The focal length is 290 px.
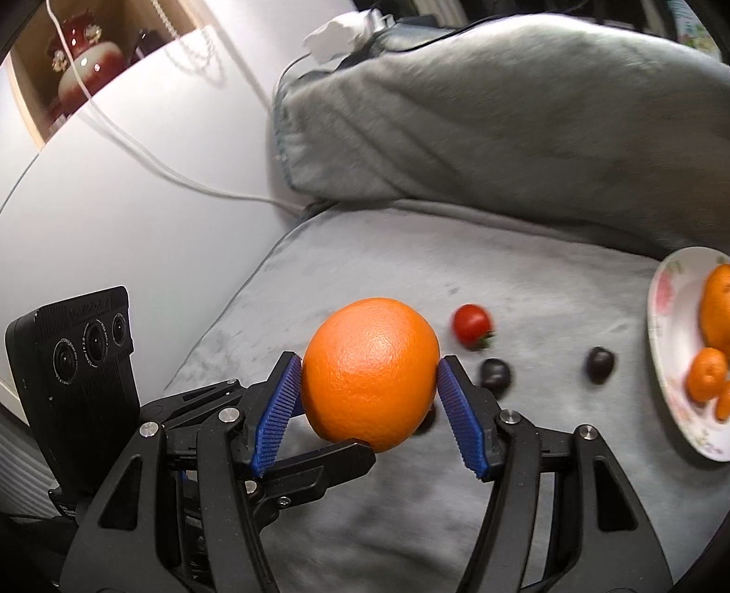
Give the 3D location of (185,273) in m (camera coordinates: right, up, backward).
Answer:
(-0.257, 0.031, -0.352)

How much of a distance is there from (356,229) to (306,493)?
0.34 metres

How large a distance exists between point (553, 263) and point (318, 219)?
335 millimetres

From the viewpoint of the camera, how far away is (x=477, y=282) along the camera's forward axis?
9.63 inches

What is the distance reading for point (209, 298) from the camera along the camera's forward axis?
387 mm

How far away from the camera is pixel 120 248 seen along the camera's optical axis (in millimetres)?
271

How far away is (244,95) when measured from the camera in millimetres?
328

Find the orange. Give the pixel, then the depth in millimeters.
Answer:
(370,374), 106 millimeters

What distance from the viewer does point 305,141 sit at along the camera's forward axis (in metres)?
0.36

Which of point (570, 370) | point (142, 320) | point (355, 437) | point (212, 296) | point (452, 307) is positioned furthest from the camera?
point (212, 296)

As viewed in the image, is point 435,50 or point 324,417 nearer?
point 324,417

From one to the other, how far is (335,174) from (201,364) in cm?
32.2

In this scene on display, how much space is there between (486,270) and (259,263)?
343mm

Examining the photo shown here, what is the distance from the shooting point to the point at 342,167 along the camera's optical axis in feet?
1.19

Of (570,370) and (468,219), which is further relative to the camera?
(468,219)

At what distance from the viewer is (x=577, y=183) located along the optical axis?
0.566ft

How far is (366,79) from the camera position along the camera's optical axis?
231 millimetres

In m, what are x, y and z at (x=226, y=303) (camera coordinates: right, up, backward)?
(-0.214, -0.011, -0.408)

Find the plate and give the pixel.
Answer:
[661, 319]
